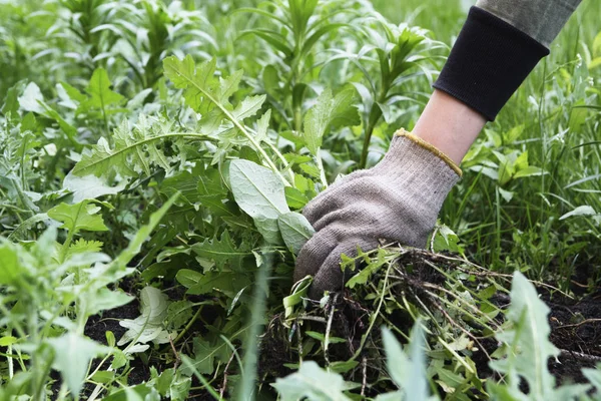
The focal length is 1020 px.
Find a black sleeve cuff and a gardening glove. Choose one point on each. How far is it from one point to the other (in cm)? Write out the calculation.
Black sleeve cuff: at (488, 62), depth ~ 100.9 cm
Gardening glove: at (375, 210), depth ~ 98.7 cm
Difference across the image ~ 18.5 cm
Depth difference = 100.9 - 98.7 = 2.2 cm
Straight-line distance = sqrt(difference across the image**2 + depth difference**2) = sqrt(18.5**2 + 2.2**2) = 18.6 cm
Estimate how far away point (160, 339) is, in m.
1.043
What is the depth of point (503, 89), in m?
1.014
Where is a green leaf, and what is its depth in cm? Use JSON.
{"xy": [130, 149], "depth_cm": 107.9}
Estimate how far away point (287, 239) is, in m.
0.999
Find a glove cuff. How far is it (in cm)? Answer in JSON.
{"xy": [430, 148], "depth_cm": 101.6}
